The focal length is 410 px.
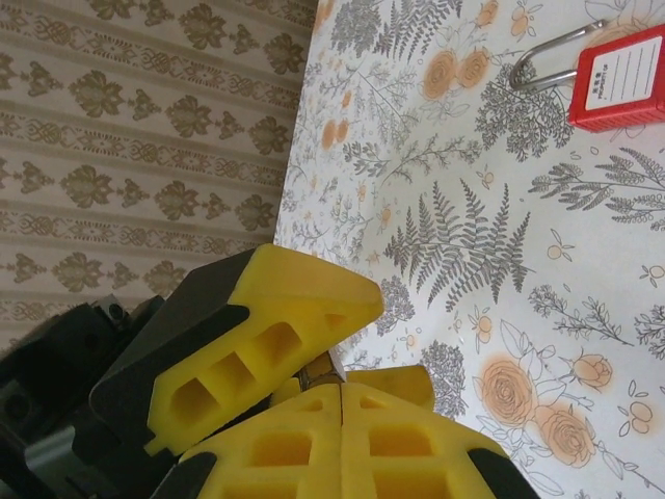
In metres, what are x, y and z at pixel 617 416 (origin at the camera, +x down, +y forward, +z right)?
(0.080, 0.191, 0.135)

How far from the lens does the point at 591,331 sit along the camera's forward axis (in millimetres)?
207

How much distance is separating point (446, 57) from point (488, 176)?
4.78 inches

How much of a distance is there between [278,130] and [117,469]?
694 mm

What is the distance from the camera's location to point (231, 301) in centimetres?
9.3

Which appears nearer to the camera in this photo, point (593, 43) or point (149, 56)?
point (593, 43)

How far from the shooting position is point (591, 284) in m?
0.21

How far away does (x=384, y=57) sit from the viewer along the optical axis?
42.3 centimetres

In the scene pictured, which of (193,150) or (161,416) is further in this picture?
(193,150)

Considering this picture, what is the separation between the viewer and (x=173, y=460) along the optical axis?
0.10 m

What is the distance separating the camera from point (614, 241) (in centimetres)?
20.2

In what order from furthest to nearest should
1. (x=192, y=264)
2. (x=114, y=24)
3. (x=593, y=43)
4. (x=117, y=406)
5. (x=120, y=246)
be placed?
(x=192, y=264) → (x=120, y=246) → (x=114, y=24) → (x=593, y=43) → (x=117, y=406)

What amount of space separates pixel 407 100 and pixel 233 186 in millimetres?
426

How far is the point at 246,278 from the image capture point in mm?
103

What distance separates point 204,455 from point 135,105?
0.69 meters

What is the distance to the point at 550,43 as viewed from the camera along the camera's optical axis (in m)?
0.24

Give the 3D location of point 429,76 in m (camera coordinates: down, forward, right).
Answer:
(-0.150, 0.352, 0.082)

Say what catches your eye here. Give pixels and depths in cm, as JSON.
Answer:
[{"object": "red padlock", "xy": [620, 78], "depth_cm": 18.7}]
